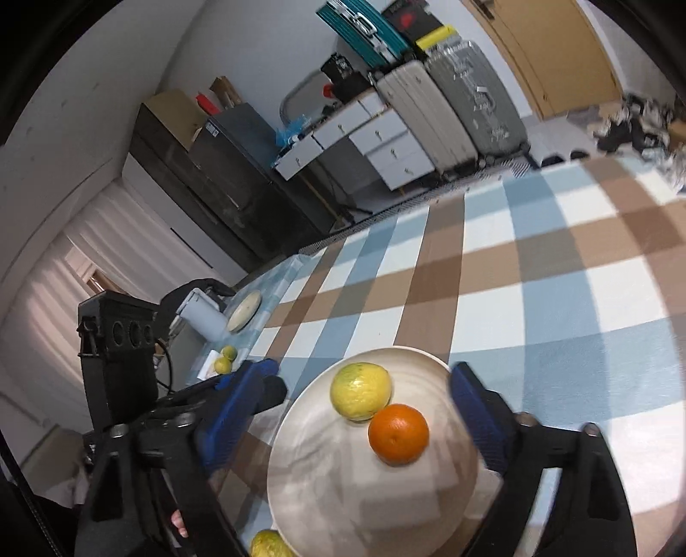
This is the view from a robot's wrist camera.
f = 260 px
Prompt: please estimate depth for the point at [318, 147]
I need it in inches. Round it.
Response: 72 inches, roughly.

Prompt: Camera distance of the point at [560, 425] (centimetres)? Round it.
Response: Looks like 12 centimetres.

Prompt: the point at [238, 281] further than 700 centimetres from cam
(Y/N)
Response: N

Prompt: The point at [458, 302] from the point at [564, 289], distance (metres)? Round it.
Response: Roughly 0.11 metres.

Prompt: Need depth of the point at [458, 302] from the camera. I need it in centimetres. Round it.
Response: Maybe 25 centimetres.

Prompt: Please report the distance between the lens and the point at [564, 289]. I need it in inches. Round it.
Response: It's 7 inches away.

